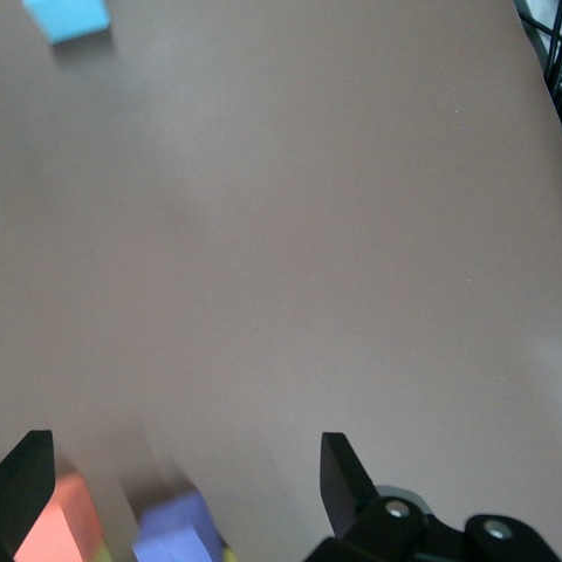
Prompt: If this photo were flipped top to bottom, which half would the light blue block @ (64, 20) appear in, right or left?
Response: left

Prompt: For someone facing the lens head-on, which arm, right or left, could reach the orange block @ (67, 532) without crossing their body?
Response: right

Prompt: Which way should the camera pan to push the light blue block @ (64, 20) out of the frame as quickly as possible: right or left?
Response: right

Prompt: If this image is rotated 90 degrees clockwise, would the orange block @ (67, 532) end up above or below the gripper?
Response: above

